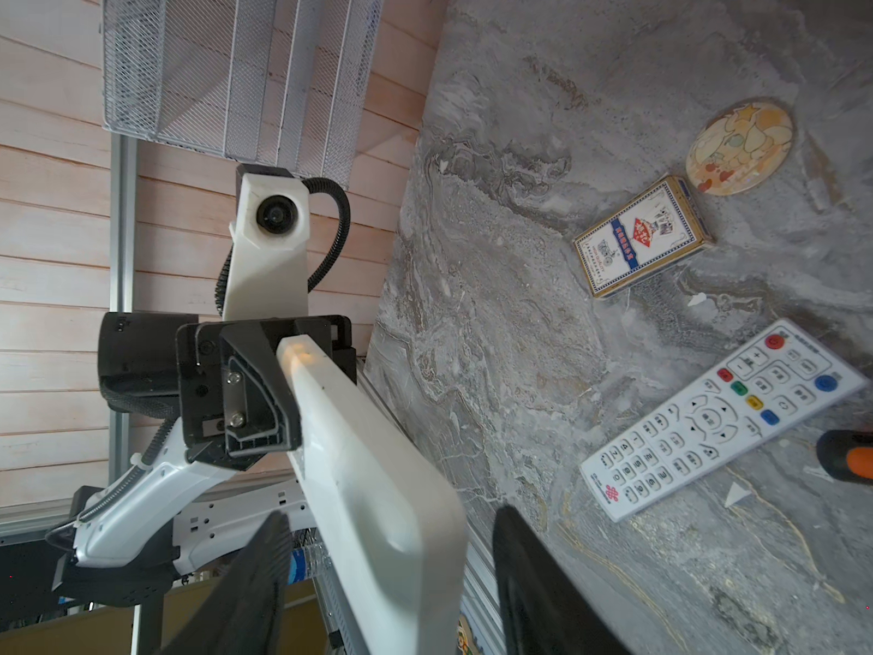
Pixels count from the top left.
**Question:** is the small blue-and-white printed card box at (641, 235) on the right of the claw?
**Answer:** Yes.

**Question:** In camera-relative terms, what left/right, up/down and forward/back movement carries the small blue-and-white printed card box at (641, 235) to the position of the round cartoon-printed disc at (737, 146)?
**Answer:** Right: 4.1 cm, up: 5.0 cm and back: 4.1 cm.

